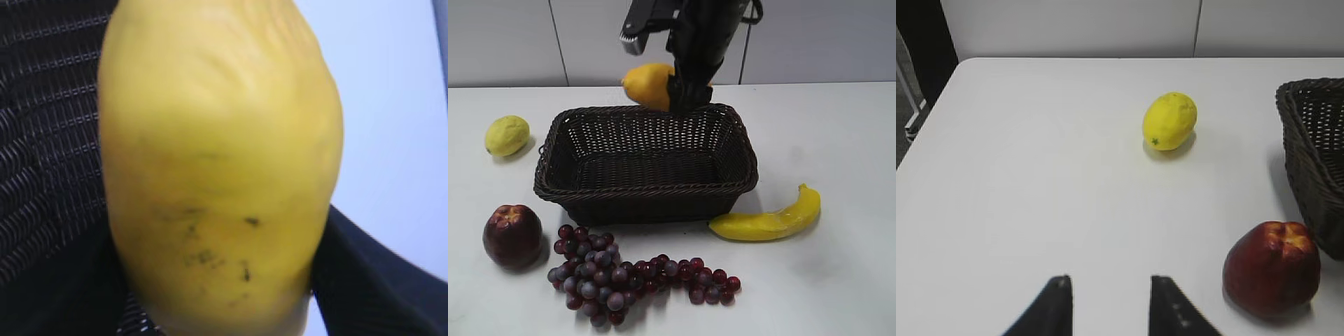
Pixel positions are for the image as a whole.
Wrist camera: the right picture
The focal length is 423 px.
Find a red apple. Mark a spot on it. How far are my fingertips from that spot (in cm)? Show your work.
Where the fingertips would meet: at (1110, 317), depth ~ 12.0 cm
Red apple: at (1272, 269), depth ~ 31.7 cm
Forward = object depth - fingertip depth = 31.7 - 12.0 = 19.7 cm
Right of the fingertips ~ 12.5 cm
Down from the fingertips ~ 2.2 cm
Total distance = sqrt(forward**2 + right**2 + down**2) = sqrt(19.7**2 + 12.5**2 + 2.2**2) = 23.4 cm
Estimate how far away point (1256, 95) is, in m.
0.575
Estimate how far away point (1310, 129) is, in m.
0.465
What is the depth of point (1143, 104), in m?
0.573
